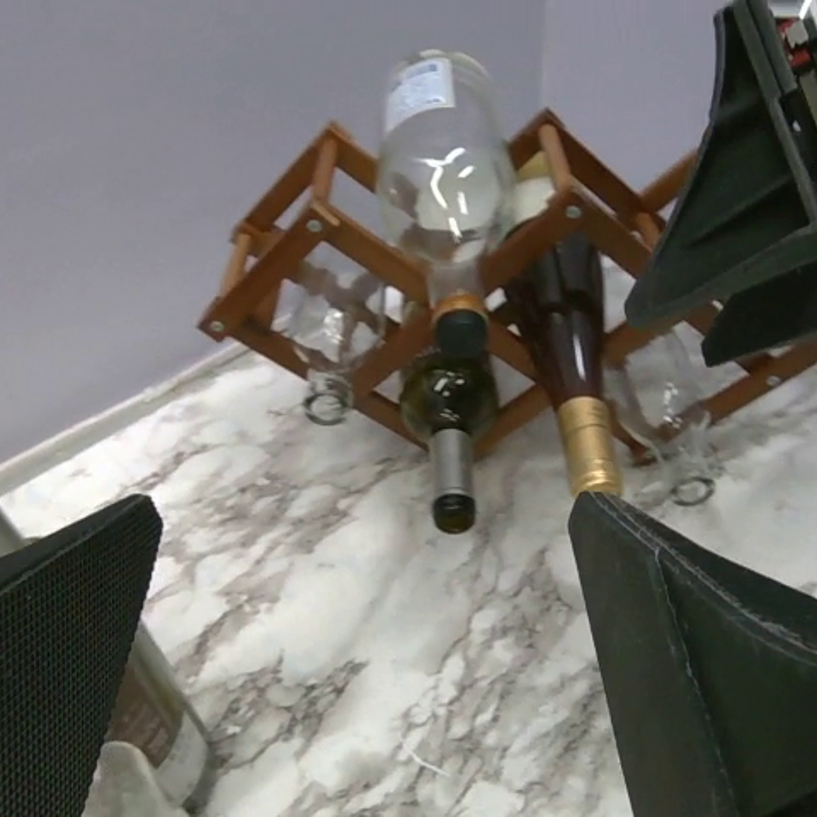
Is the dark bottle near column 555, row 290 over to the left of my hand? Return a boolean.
false

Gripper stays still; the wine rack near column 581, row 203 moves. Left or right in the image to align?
left

